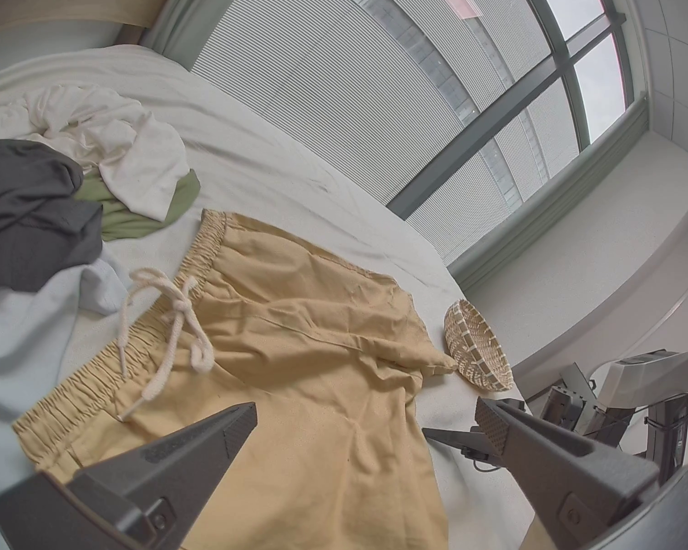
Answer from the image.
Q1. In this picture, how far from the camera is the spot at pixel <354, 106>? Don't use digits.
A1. one thousand thirty-five millimetres

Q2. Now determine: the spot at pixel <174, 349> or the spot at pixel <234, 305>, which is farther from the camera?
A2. the spot at pixel <234, 305>

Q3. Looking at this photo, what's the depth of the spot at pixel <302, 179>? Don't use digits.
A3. six hundred fifteen millimetres

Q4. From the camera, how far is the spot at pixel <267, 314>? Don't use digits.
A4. two hundred thirteen millimetres

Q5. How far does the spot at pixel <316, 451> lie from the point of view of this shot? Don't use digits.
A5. one hundred seventy-two millimetres

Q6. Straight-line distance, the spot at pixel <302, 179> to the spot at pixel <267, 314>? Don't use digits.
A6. five hundred millimetres

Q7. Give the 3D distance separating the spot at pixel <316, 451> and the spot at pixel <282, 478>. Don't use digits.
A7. forty-two millimetres

